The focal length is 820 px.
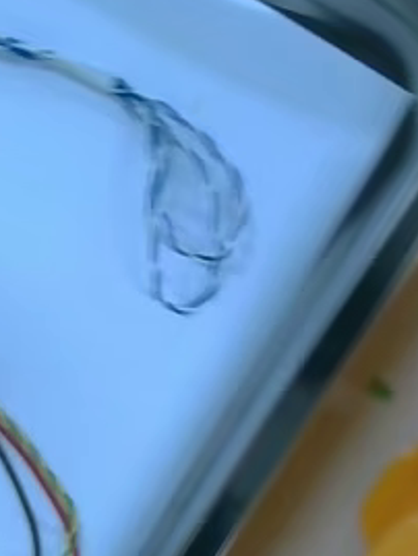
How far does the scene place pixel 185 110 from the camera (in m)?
0.246

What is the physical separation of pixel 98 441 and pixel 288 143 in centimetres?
11.2

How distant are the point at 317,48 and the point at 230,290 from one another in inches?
2.87

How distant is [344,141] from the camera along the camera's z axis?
0.779 ft

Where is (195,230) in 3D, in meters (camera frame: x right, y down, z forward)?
(-0.004, -0.014, 0.251)

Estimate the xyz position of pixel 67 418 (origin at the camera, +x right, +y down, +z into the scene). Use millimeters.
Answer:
(-46, 46, 267)

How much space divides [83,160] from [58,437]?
0.293ft

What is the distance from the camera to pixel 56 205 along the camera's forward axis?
0.843 feet

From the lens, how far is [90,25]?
0.247 metres

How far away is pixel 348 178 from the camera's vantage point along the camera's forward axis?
23.9cm

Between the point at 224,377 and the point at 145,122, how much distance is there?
8.0 cm

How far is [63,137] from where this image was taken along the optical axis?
0.832 ft

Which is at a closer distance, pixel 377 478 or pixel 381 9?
pixel 381 9

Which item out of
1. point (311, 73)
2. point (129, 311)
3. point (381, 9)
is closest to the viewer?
point (381, 9)

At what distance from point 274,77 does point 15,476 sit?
15.3cm

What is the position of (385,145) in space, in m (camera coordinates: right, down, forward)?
(0.049, -0.036, 0.232)

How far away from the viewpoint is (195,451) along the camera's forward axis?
0.857 ft

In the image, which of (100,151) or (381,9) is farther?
(100,151)

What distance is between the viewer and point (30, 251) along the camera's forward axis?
0.260 m

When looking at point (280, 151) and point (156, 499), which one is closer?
point (280, 151)

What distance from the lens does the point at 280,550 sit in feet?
0.878

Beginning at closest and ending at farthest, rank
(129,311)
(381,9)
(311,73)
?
(381,9) → (311,73) → (129,311)
